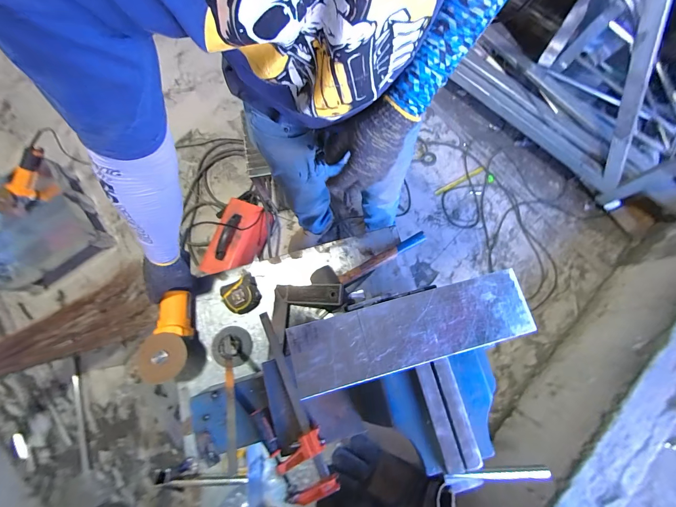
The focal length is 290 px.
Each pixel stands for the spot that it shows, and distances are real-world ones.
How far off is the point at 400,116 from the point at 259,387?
493mm

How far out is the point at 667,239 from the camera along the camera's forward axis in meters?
1.114

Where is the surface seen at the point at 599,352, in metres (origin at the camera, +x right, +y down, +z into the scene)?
(0.913, 0.346, 0.998)

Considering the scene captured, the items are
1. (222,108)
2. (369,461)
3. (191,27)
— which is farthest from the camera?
(222,108)

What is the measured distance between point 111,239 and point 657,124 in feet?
7.727

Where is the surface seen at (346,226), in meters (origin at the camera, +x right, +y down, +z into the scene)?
(0.038, -0.122, 1.280)

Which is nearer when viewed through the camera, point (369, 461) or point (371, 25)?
point (371, 25)

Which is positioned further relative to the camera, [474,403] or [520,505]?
[520,505]

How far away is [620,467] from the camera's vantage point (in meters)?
0.757

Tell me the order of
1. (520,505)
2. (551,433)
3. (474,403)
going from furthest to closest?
(551,433), (520,505), (474,403)

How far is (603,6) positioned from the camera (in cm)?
118.6

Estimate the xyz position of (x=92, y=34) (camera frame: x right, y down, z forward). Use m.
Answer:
(-0.184, -0.165, 0.215)

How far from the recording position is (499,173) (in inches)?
52.59

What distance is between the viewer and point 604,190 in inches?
45.79

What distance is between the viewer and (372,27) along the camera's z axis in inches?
10.02

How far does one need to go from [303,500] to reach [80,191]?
1542 millimetres

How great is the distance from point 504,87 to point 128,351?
78.40 inches

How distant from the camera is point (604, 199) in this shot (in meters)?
1.192

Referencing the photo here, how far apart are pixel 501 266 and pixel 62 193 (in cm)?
188.2

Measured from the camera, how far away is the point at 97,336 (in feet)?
3.860

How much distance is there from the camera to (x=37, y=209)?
1.286 metres

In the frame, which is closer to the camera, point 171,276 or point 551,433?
point 171,276

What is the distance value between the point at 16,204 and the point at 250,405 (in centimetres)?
141.4
